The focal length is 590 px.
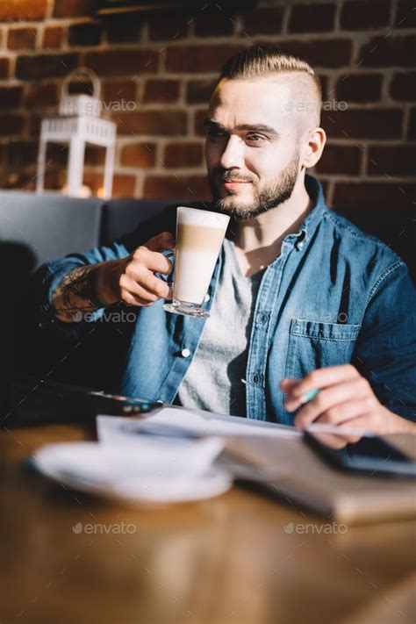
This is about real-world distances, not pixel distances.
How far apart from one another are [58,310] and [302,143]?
83cm

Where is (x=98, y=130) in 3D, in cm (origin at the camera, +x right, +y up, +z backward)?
(-46, 77, -250)

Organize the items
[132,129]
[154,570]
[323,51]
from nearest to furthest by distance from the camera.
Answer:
[154,570]
[323,51]
[132,129]

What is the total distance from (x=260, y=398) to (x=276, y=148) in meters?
0.67

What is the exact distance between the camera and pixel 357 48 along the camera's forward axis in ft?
6.88

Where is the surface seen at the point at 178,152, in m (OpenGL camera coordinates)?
(-0.12, 0.67, -2.47)

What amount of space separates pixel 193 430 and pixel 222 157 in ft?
3.18

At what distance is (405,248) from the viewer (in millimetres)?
1562

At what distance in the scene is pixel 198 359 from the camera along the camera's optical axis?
151cm

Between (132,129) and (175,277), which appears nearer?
(175,277)

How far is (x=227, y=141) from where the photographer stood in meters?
1.56

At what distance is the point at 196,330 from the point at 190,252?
32 centimetres

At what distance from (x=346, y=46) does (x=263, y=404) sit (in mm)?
1412

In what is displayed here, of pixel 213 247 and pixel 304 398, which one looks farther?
pixel 213 247

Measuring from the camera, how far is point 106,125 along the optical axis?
2.55m

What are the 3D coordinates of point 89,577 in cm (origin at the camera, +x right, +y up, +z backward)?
(-9, -20, -44)

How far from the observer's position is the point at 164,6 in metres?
2.44

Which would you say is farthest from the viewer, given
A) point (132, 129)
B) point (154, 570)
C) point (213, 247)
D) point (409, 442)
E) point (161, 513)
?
point (132, 129)

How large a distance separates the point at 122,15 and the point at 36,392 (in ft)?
7.10

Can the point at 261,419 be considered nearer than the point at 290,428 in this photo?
No

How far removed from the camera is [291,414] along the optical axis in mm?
1429

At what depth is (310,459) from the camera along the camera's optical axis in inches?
26.4

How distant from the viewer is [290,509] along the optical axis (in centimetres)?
58
